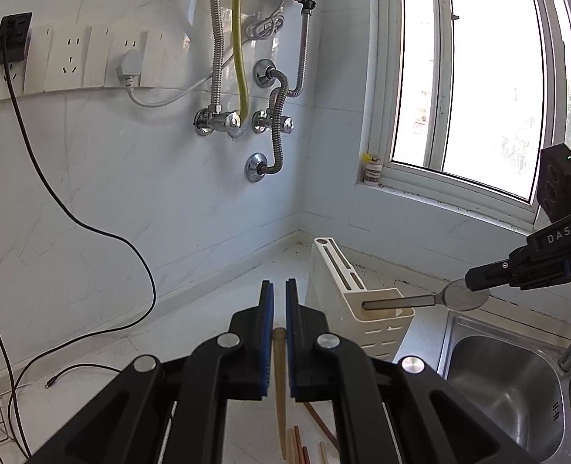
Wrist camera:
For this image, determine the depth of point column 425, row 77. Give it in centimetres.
57.1

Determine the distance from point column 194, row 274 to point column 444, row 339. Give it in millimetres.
531

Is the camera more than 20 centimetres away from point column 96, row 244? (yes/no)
Yes.

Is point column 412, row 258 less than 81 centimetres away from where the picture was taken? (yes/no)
Yes.

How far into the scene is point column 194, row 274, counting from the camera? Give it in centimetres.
52.0

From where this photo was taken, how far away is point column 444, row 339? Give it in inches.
17.5

